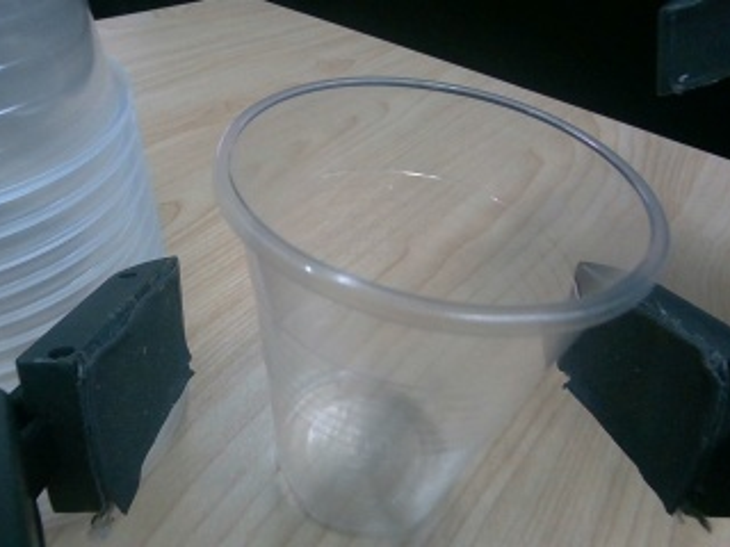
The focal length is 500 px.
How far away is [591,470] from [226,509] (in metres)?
0.104

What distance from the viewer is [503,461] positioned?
14.7cm

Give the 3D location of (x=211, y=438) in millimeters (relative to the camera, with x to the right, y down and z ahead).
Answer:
(-44, 47, 139)

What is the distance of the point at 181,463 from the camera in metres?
0.132

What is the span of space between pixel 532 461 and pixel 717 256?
0.531ft

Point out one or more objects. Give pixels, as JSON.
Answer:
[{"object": "single clear cup", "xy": [439, 320]}]

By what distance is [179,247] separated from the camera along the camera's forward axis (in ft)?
0.648

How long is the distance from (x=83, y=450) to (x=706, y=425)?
0.083 m

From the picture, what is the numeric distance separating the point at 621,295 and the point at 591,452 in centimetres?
9.6

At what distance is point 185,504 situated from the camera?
0.409 feet

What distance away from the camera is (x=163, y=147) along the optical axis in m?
0.255

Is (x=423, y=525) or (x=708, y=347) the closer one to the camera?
(x=708, y=347)

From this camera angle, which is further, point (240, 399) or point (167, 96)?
point (167, 96)

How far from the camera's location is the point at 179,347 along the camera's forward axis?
0.314ft

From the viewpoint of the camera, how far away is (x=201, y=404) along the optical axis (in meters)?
0.147

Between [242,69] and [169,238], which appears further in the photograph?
[242,69]

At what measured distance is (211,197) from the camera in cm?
22.6

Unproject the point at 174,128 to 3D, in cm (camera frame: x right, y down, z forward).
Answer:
(-10.7, -8.2, 27.1)
